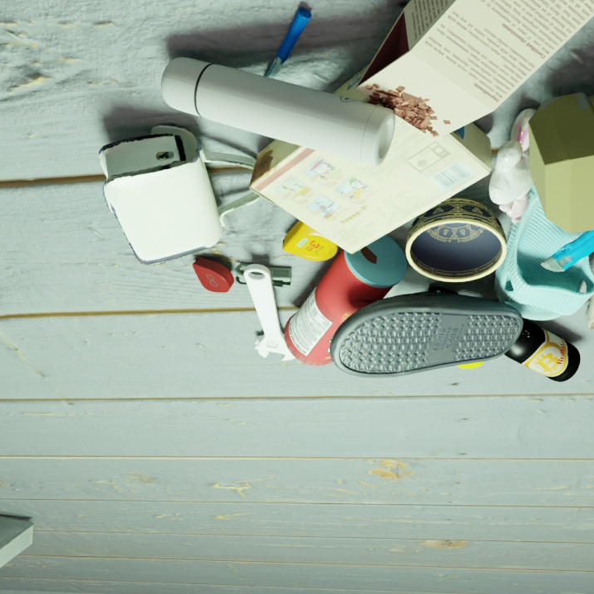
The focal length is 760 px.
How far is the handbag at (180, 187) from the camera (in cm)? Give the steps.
Opposite edges: (99, 161), (254, 161)
Actual span across the view ≈ 17.3 cm
Span in pixels = 254 - 99 = 155 px
Distance from the camera = focal length * actual span / span in pixels = 760 * 17.3 / 155 = 84.8 cm
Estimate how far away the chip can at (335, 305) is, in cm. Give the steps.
Opposite edges: (394, 239), (294, 356)
Actual span across the view ≈ 19.9 cm
Span in pixels = sqrt((394 - 294)^2 + (356 - 239)^2) = 154 px
Distance from the camera = focal length * actual span / span in pixels = 760 * 19.9 / 154 = 98.2 cm
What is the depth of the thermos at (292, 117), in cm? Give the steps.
Opposite edges: (161, 77), (391, 141)
Actual span across the view ≈ 22.2 cm
Span in pixels = sqrt((391 - 161)^2 + (141 - 77)^2) = 239 px
Distance from the camera = focal length * actual span / span in pixels = 760 * 22.2 / 239 = 70.6 cm
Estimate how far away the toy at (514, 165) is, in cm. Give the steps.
Opposite edges: (528, 108), (504, 214)
Actual span across the view ≈ 11.1 cm
Span in pixels = sqrt((528 - 504)^2 + (214 - 108)^2) = 109 px
Distance from the camera = focal length * actual span / span in pixels = 760 * 11.1 / 109 = 77.4 cm
